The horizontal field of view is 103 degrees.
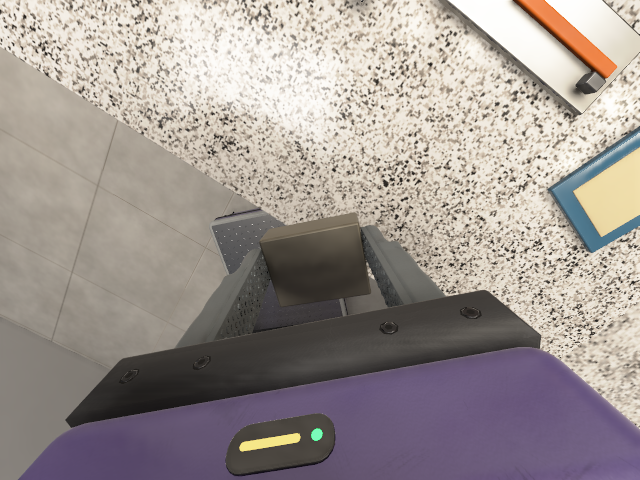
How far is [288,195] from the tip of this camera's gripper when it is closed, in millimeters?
142

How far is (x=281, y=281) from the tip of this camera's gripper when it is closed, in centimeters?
3.2

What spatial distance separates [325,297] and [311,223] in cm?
5.5

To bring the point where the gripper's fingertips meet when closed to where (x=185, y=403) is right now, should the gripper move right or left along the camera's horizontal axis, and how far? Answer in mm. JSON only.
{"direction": "left", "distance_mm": 27}

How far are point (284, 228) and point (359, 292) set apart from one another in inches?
2.84

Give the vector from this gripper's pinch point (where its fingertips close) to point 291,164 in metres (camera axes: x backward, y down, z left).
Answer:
(-0.109, -0.096, 0.029)

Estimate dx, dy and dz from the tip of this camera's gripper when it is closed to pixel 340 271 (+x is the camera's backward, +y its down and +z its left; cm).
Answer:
(0.6, 1.3, -1.8)

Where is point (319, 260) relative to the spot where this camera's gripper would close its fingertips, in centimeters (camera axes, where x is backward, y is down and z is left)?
(0.8, 0.5, -0.4)

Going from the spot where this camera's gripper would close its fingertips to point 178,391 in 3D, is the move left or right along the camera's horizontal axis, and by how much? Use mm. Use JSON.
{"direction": "left", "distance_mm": 30}

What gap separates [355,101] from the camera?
10.55 inches

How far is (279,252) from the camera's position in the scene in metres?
0.178

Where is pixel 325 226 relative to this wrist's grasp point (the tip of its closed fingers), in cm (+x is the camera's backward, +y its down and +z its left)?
(1.3, -1.8, -0.8)

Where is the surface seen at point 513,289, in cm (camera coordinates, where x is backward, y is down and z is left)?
(-33.1, 6.4, -25.0)

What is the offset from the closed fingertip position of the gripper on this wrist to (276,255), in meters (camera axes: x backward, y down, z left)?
(0.007, 0.002, 0.026)

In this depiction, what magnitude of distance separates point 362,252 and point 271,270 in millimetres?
66

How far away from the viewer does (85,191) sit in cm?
130.5

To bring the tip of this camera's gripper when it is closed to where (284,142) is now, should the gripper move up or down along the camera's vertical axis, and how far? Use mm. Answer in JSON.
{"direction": "up", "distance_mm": 118}

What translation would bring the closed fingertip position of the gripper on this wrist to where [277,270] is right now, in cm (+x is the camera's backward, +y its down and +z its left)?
(0.3, 1.3, 2.6)

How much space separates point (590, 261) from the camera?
31.1cm

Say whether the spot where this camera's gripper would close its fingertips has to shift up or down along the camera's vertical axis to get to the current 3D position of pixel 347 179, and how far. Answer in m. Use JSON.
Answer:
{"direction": "up", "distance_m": 0.079}
